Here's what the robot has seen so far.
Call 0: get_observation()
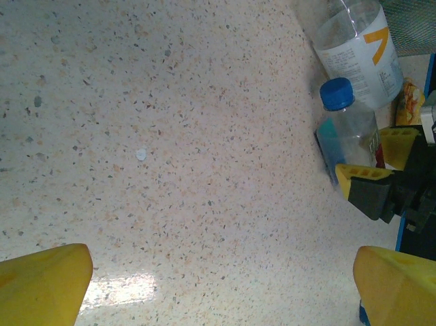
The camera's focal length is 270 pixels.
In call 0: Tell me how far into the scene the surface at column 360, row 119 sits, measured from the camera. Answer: 27.7 centimetres
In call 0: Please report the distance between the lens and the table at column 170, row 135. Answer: 18.7 centimetres
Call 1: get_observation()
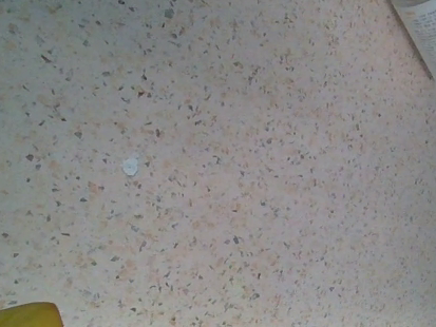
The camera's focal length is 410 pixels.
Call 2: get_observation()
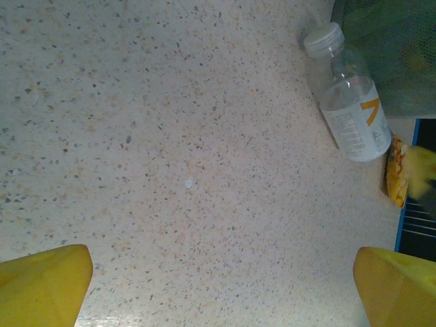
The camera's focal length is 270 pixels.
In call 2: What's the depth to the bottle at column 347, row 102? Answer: 31.2 centimetres
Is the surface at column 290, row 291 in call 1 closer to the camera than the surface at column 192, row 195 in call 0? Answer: no
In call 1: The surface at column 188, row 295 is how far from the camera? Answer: 20.6 centimetres
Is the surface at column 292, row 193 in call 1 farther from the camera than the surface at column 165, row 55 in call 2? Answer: yes
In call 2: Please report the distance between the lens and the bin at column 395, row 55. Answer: 31.5 centimetres
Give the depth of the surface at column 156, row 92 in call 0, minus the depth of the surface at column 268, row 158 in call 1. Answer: -5.5 centimetres
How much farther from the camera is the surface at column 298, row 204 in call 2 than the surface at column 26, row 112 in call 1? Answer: 18.0 centimetres
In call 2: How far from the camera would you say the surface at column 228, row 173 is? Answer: 25.5 centimetres
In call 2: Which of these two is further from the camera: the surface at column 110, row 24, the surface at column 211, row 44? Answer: the surface at column 211, row 44
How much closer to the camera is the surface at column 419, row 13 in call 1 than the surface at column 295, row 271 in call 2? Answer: 8.4 centimetres
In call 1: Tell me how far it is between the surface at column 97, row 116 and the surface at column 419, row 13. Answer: 21.7 centimetres
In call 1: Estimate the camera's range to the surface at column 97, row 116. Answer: 17.5 centimetres
